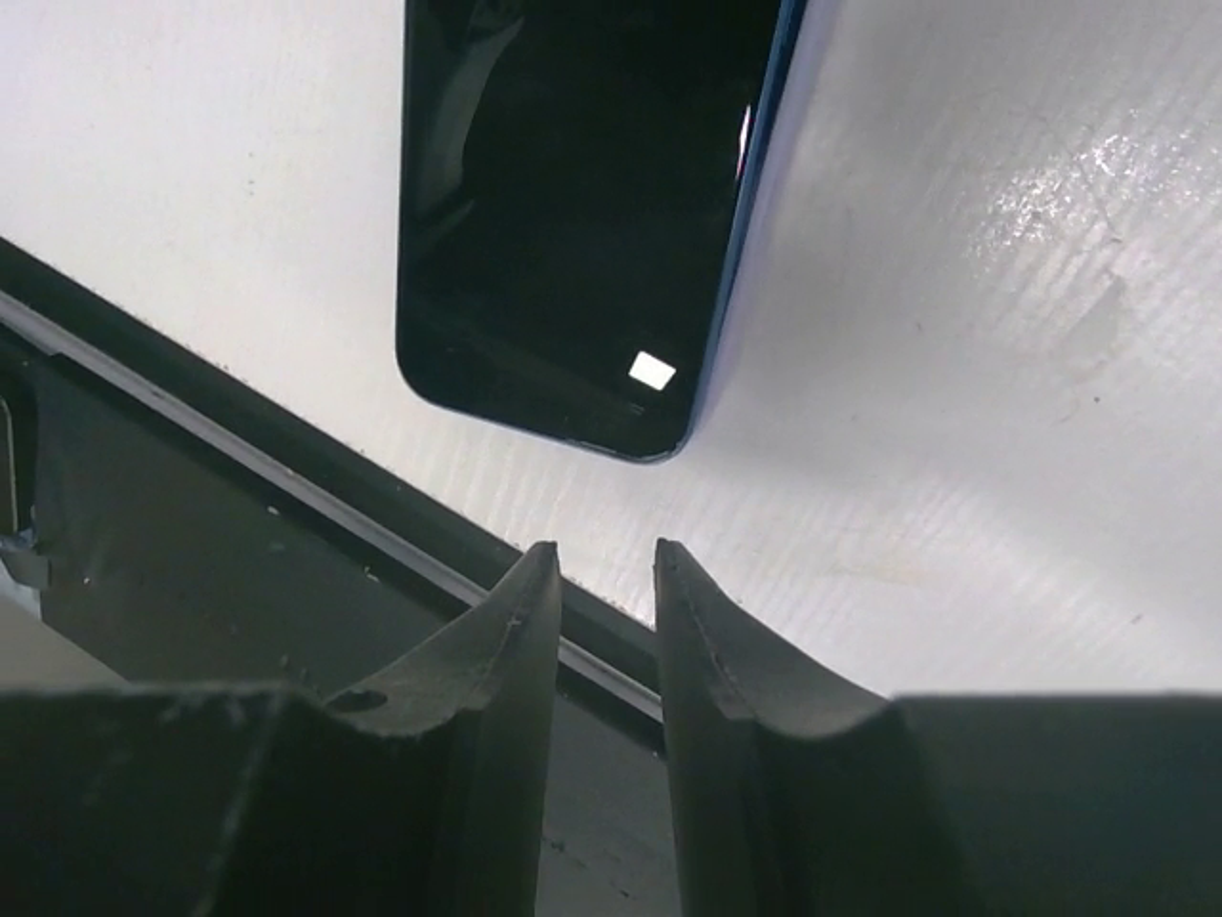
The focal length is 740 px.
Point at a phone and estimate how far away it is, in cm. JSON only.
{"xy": [587, 134], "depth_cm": 14.3}
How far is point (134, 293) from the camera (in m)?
0.21
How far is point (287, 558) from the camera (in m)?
0.23
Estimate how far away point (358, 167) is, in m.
0.17
